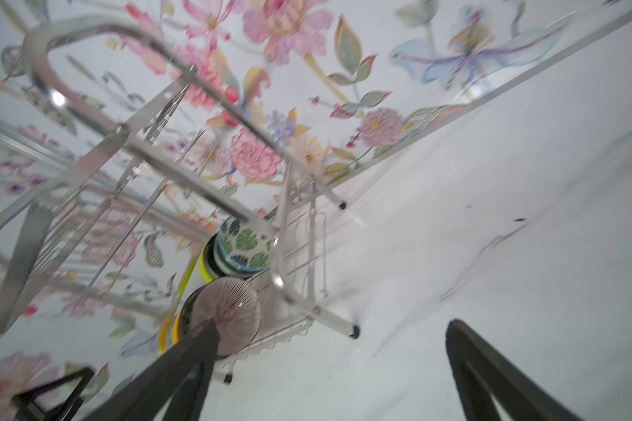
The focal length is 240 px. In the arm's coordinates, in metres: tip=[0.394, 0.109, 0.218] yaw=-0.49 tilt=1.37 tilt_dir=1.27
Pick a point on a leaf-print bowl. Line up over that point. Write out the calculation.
Leaf-print bowl: pixel (244, 246)
Spot straight below the gripper: (488, 406)
Error right in the image ≈ -0.330 m
Error up in the image ≈ 0.272 m
Image right, in the arm's axes = (cos(yaw), sin(yaw)) = (cos(-0.49), sin(-0.49)) = (0.882, -0.471)
Image up, in the arm's axes = (-sin(yaw), cos(yaw)) = (0.471, 0.882)
Move = error right · image right + error up · image up = -0.330 · (0.882, -0.471) + 0.272 · (0.471, 0.882) = (-0.163, 0.395) m
Goal = tip + move = (0.394, 0.109) + (-0.163, 0.395) = (0.231, 0.504) m
Distance to move = √((-0.163)² + 0.395²) = 0.427 m
Lined up before moving (within 0.02 m)? 0.427 ≥ 0.02, so no
